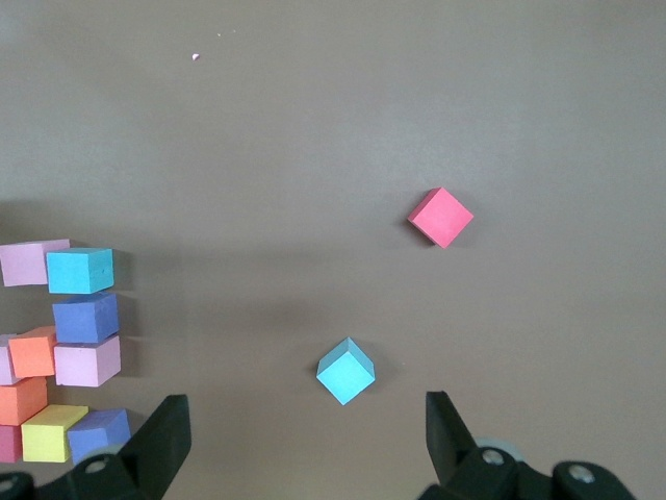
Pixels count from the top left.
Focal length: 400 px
Query: After trading the spots of the orange block near (24, 398) and the blue cube near (346, 372), which way would the orange block near (24, 398) have moved in the picture, right or left?
1. right 2. left
Result: 1. right
Query: To centre the purple block near (84, 365) in a zoomed-in view, which direction should the image itself be dragged, right or left?
1. left 2. right
Result: 2. right
Query: After img = np.fliplr(img), which side of the purple block near (84, 365) is the blue cube near (346, 372) on, left or right?
1. left 2. right
Result: 1. left
